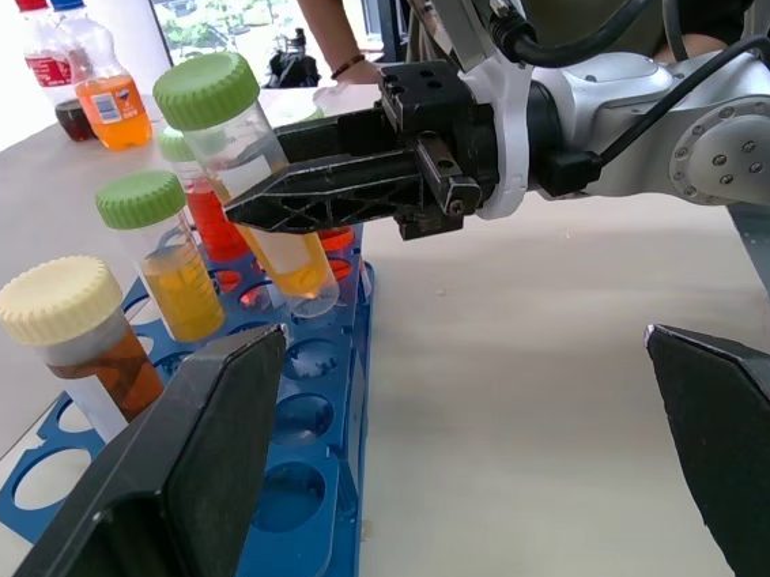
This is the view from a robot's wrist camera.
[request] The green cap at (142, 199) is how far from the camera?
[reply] 213 millimetres
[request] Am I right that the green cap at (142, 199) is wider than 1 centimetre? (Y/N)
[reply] Y
